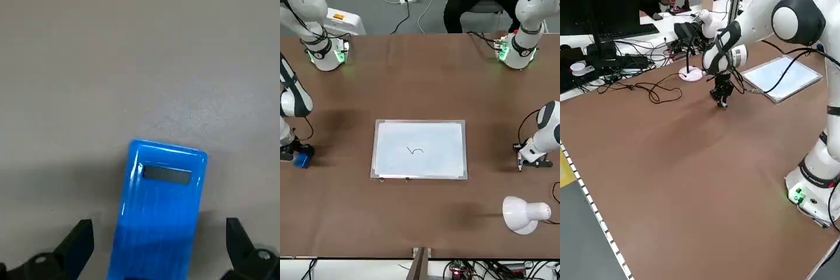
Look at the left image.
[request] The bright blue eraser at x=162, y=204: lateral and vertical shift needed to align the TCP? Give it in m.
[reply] Approximately 0.002 metres to the right and 0.017 metres up.
